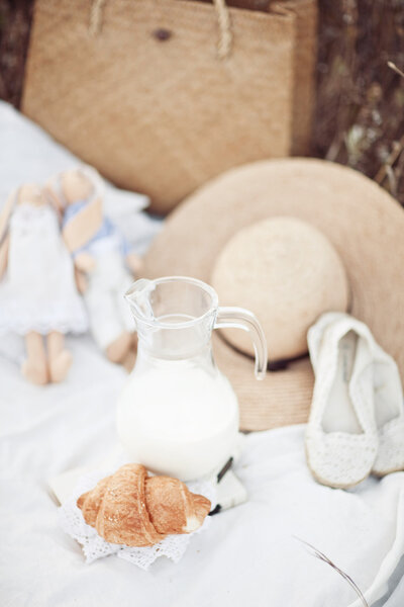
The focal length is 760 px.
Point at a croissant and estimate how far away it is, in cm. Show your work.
Location: (141, 507)
Opposite edges: (77, 504), (209, 509)
Apparent size = √((209 − 77)² + (509 − 504)²) = 132 px
Actual size ≈ 12.2 cm
Distance from the camera = focal length × actual size / apparent size = 760 × 12.2 / 132 = 70.2 cm
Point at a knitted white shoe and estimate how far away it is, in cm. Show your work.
Location: (340, 402)
Opposite edges: (340, 315), (342, 487)
Apparent size = √((342 − 340)² + (487 − 315)²) = 172 px
Actual size ≈ 19.1 cm
Distance from the camera = focal length × actual size / apparent size = 760 × 19.1 / 172 = 84.4 cm
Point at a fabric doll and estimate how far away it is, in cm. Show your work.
Location: (98, 261)
Opposite edges: (74, 170), (128, 368)
Apparent size = √((128 − 74)² + (368 − 170)²) = 205 px
Actual size ≈ 27.2 cm
Distance from the camera = focal length × actual size / apparent size = 760 × 27.2 / 205 = 100.8 cm
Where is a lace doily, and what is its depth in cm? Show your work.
Location: (123, 551)
Opposite edges: (61, 525), (206, 527)
Apparent size = √((206 − 61)² + (527 − 525)²) = 145 px
Actual size ≈ 14.0 cm
Distance from the camera = focal length × actual size / apparent size = 760 × 14.0 / 145 = 73.4 cm
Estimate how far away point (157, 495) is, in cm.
70.3
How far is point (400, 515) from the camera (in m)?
0.74
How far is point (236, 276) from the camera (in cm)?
92.4
